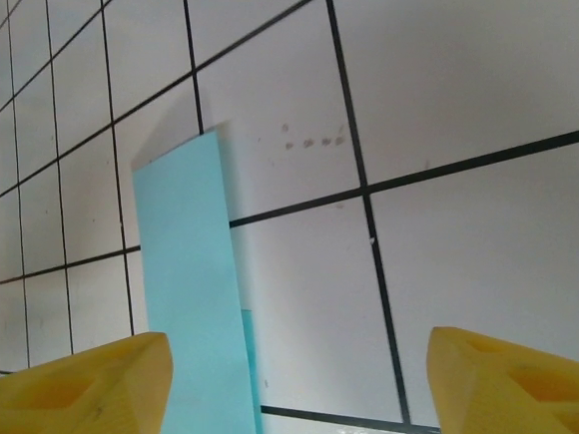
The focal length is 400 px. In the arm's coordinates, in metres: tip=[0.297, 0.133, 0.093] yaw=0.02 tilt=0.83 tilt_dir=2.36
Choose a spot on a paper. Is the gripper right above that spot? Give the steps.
Paper: pixel (183, 220)
Where the gripper would land: (422, 304)
Error right in the picture ≈ -0.148 m
Error up in the picture ≈ 0.041 m
Picture right, in the arm's axes = (cos(yaw), sin(yaw)) = (cos(0.02), sin(0.02)) = (1.000, 0.020)
Picture up, in the arm's axes = (-sin(yaw), cos(yaw)) = (-0.020, 1.000)
Move = error right × picture right + error up × picture up = -0.148 × (1.000, 0.020) + 0.041 × (-0.020, 1.000) = (-0.149, 0.038) m
Target = tip + move = (0.297, 0.133) + (-0.149, 0.038) = (0.148, 0.171) m
Distance to move = √((-0.149)² + 0.038²) = 0.154 m
Lined up (within 0.02 m)? 0.154 ≥ 0.02, so no
